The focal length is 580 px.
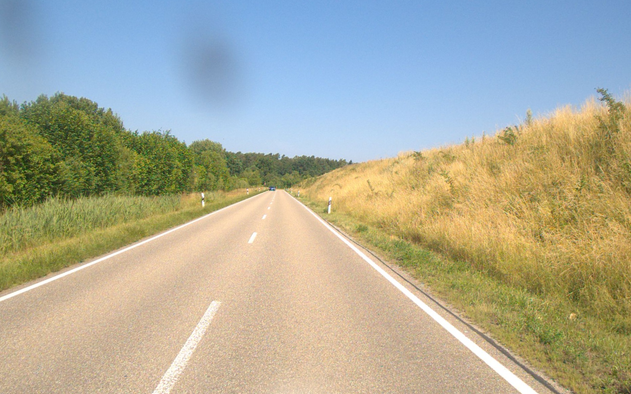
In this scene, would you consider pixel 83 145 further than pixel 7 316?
Yes

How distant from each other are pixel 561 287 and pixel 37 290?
778cm

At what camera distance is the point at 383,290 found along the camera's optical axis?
29.5 ft

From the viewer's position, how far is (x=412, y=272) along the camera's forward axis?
11.1 m

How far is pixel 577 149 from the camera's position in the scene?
1798 centimetres

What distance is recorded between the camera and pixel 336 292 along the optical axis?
341 inches

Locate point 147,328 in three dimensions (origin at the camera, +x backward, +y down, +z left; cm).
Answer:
(-634, 136, 183)

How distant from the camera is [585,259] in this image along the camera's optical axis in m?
8.82

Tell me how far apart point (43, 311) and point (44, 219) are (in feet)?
30.6

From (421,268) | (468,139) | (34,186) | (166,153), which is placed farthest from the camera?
(166,153)

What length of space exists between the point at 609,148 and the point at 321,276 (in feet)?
34.3

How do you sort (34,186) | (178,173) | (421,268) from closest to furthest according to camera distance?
(421,268), (34,186), (178,173)

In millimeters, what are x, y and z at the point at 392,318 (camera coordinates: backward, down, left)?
(-7024, 1390, -931)

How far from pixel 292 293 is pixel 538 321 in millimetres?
3438

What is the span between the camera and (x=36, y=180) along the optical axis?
93.0 ft

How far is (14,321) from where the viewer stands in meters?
6.60

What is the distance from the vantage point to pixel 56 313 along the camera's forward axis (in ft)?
23.1

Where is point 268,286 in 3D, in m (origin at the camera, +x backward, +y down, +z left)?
(-9.17, 1.35, 0.74)

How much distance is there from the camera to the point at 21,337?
594 centimetres

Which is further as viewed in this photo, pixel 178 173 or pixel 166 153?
pixel 178 173

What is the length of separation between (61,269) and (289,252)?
5.13 meters

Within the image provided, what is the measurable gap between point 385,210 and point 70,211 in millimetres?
12864

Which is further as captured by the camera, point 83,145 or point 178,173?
point 178,173
